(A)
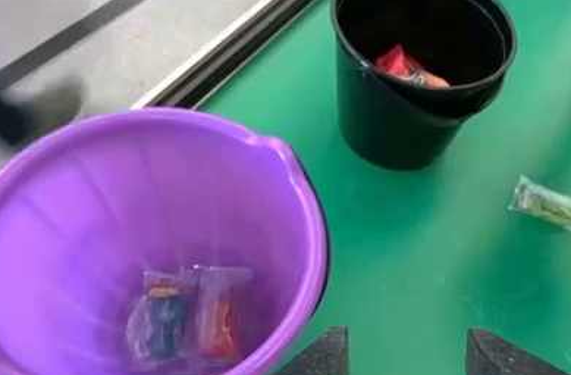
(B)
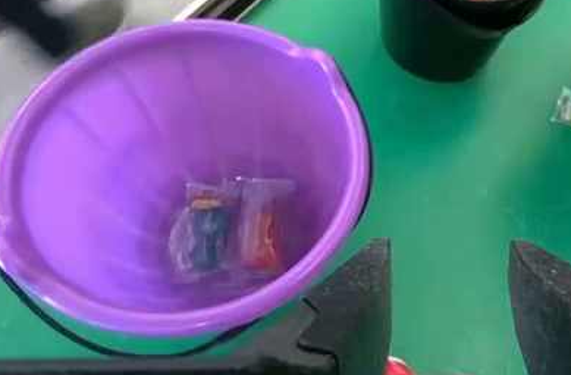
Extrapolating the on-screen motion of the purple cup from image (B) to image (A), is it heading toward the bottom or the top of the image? the bottom
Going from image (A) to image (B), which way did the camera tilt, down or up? down
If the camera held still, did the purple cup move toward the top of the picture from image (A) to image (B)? yes
